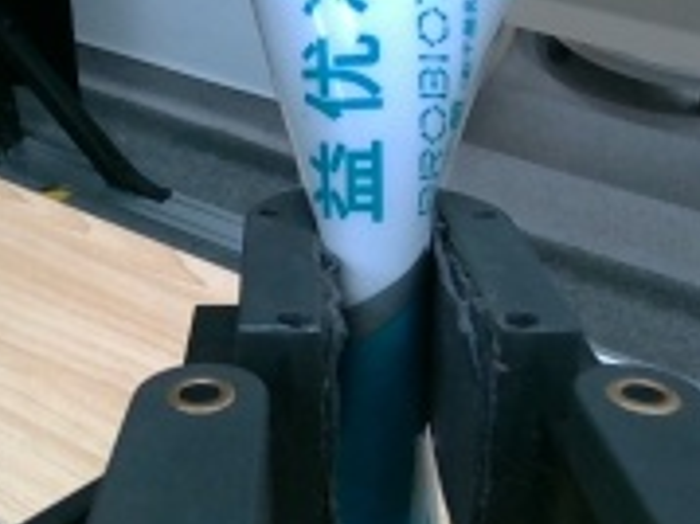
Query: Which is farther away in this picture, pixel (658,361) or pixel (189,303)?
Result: pixel (658,361)
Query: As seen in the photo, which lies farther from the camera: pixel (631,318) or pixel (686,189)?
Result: pixel (686,189)
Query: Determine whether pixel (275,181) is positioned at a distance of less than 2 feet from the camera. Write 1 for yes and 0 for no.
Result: 0
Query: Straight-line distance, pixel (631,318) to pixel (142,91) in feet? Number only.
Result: 3.4
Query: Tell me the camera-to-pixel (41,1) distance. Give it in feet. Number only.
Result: 5.0
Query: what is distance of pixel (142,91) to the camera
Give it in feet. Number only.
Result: 5.6
